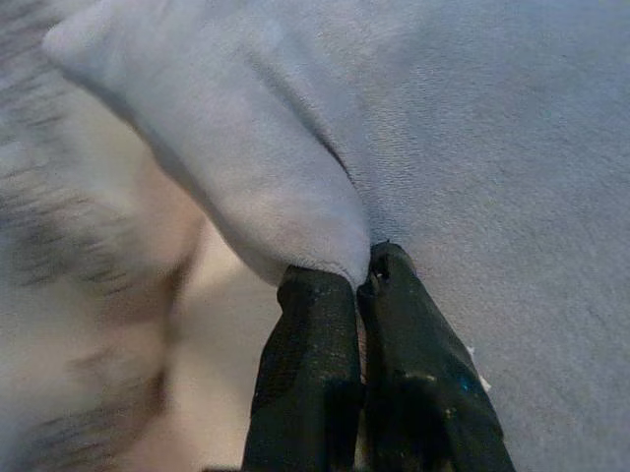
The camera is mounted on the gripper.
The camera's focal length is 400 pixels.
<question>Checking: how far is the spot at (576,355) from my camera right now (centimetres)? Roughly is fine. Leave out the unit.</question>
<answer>8</answer>
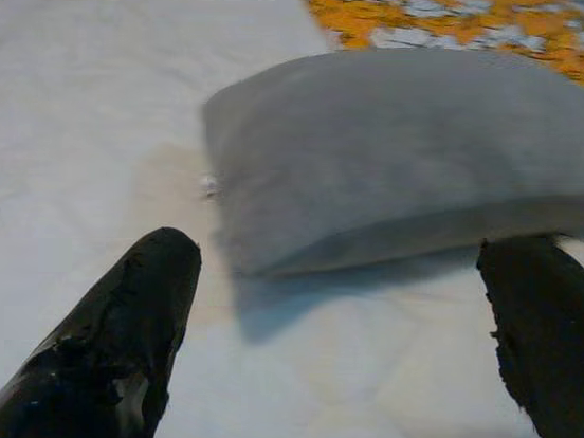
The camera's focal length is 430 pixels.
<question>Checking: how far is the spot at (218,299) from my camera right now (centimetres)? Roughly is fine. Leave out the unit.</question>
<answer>33</answer>
